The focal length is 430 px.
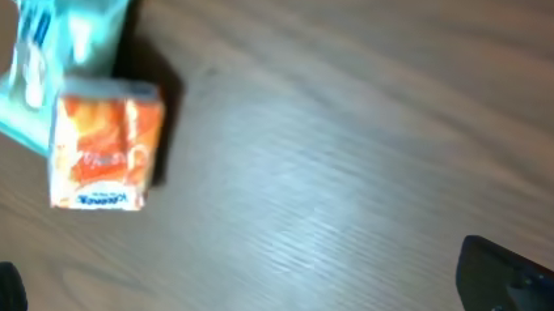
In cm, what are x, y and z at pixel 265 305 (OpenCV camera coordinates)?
(-0.8, 9.1, 26.6)

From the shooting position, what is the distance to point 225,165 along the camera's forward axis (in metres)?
0.233

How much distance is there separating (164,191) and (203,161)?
0.039 metres

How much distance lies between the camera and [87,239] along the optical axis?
0.302m

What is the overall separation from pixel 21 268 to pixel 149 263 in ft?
0.495

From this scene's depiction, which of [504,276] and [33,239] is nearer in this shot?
[504,276]

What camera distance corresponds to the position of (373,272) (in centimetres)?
23.0

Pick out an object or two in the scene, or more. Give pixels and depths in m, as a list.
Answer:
- small orange carton (105, 143): 0.207 m
- crinkled turquoise plastic packet (54, 41): 0.194 m

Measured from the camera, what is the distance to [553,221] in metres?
0.189

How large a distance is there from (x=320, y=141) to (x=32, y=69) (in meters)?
0.151

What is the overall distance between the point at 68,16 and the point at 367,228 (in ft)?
0.588

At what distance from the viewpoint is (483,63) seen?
6.77 inches

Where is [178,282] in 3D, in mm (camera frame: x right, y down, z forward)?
(-67, 86, 286)

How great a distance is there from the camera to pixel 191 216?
257mm

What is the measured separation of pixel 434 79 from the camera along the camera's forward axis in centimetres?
18.0

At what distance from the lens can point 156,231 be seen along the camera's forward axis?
274mm

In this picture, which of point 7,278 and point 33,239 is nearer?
point 7,278

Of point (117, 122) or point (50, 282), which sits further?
point (50, 282)
